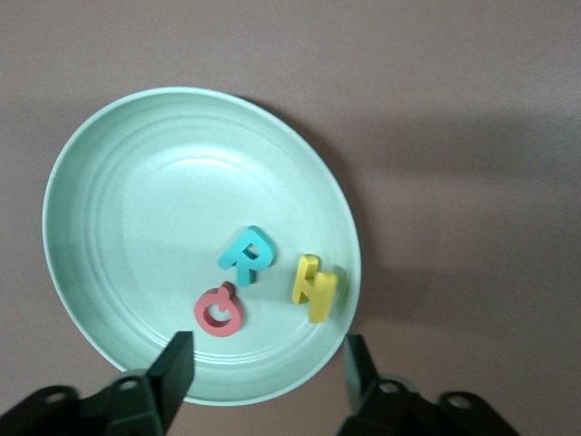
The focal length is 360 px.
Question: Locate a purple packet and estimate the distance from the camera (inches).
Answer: not in the image

Question: If I'm looking through this camera, how far away is pixel (251, 370)? Report lengths in inches. Just the number.
Answer: 9.5

Question: Give a pixel on a red letter, and its distance along the optical axis in inches.
Answer: (219, 312), 9.6 in

Question: Check whether the camera can see a mint green plate. Yes or no?
Answer: yes

Question: Locate a teal letter with one point.
Answer: (247, 255)

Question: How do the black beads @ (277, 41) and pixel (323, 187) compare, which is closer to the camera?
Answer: not visible

Question: For the yellow letter @ (312, 286) and pixel (90, 366), whose distance to the camera is larger?
Answer: pixel (90, 366)

